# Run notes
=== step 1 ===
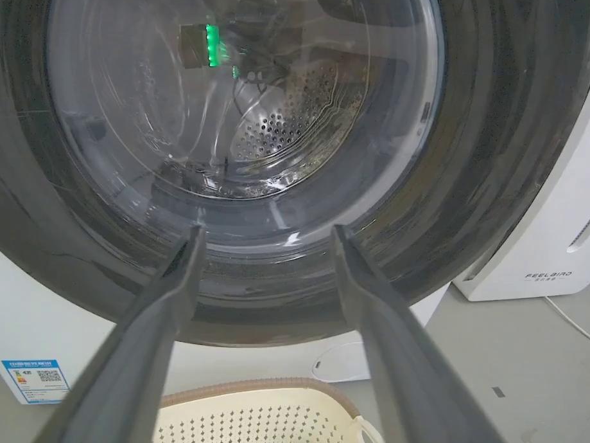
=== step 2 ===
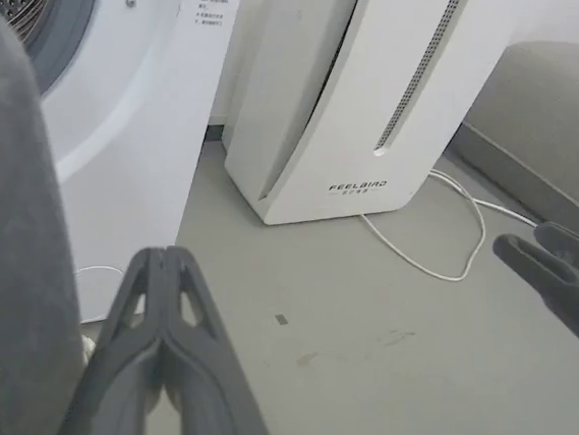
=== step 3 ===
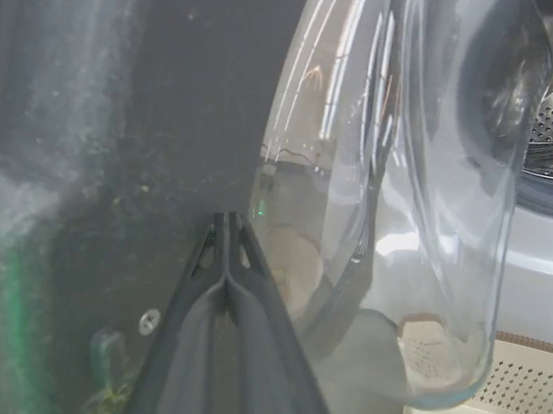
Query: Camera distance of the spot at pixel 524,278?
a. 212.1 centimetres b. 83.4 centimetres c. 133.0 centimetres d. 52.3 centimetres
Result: d
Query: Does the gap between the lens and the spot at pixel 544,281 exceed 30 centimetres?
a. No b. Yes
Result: b
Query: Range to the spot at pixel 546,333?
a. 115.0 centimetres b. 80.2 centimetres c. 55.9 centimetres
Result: c
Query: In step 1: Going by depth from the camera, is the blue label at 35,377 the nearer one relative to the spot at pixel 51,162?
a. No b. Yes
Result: a
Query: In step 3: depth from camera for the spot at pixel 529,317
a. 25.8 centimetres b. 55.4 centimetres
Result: b
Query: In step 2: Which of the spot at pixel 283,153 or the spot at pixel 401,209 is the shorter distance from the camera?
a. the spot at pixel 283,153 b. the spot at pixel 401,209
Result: a
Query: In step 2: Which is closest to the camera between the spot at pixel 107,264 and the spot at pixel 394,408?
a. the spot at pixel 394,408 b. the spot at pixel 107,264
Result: b
